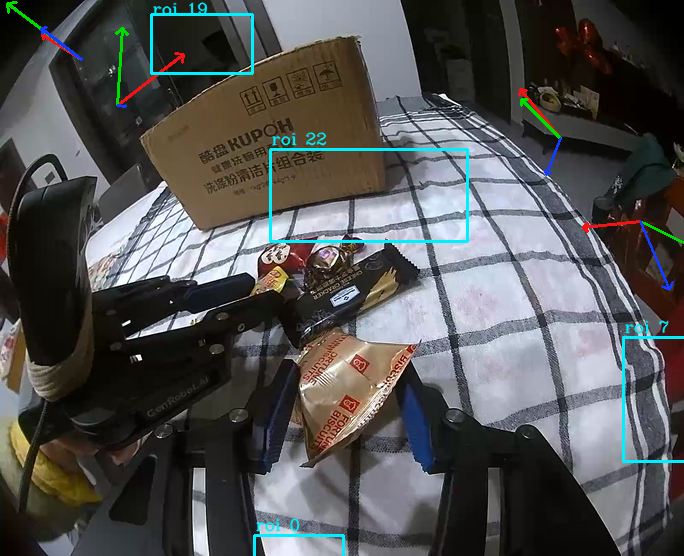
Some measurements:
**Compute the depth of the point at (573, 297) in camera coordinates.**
12.8 cm

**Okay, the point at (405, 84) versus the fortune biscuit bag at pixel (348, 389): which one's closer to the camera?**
the fortune biscuit bag at pixel (348, 389)

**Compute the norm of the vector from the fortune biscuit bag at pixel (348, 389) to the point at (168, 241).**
37.4 cm

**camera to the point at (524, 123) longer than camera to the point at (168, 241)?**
yes

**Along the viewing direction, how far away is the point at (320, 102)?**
16.5 cm

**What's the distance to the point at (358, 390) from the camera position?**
9.6 cm

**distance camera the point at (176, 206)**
41.2 cm

